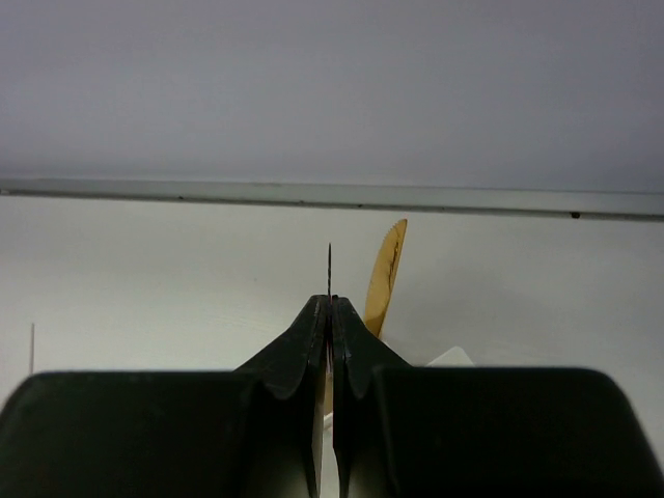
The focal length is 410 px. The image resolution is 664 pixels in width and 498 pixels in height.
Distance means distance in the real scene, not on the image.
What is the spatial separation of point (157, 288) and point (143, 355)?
0.269 ft

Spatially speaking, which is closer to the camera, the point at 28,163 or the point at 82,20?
the point at 82,20

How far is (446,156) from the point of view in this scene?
0.38 metres

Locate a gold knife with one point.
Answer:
[387, 278]

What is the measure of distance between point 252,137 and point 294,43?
0.15 meters

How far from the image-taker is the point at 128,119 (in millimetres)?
426

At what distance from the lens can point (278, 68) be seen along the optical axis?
308mm

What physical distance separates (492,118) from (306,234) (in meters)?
0.23

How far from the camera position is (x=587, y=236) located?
1.226ft

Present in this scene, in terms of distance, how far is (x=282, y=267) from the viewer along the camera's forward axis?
18.39 inches

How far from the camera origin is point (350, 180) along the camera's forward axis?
47.2cm

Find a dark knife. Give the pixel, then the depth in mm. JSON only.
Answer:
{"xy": [329, 273], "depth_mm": 437}

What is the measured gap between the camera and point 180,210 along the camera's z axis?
0.54m

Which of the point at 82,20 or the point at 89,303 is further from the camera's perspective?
the point at 89,303

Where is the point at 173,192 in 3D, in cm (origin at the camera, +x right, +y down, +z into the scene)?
(-21.4, -7.6, 56.3)

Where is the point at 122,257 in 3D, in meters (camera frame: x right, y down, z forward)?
(-0.279, 0.014, 0.551)

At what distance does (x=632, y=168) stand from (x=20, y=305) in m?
0.77

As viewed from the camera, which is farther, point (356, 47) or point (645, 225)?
point (645, 225)

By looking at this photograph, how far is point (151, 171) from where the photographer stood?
22.08 inches
